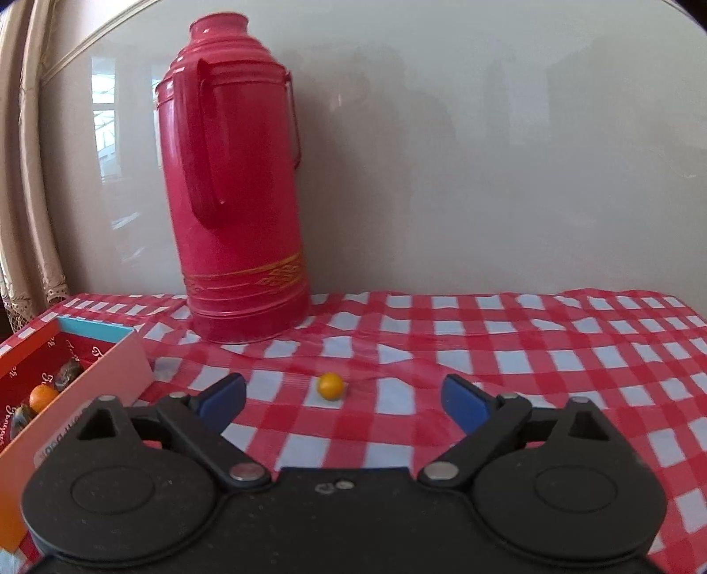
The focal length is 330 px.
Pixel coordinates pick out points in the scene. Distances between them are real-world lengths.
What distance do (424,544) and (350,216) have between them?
0.404 m

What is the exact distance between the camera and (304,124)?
37.8 centimetres

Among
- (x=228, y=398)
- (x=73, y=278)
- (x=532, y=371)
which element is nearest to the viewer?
(x=228, y=398)

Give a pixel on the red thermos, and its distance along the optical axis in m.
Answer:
(238, 198), 0.281 m

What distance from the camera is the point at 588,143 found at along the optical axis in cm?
30.6

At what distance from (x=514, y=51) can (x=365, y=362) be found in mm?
415

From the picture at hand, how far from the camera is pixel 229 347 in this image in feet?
1.066

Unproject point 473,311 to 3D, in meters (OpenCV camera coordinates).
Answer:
(0.148, 0.013, 0.358)

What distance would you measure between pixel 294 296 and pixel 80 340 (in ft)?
0.873

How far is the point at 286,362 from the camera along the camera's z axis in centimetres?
29.6

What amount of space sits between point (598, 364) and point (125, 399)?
43.4 cm

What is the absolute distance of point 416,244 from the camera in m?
0.414

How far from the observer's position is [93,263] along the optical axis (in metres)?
0.547

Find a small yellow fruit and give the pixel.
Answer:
[330,385]

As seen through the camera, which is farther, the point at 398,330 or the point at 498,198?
the point at 498,198

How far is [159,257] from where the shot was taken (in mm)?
503

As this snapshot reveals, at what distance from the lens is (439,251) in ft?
1.350

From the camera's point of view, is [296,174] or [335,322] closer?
[335,322]

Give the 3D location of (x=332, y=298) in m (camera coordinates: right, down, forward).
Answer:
(-0.016, -0.002, 0.416)
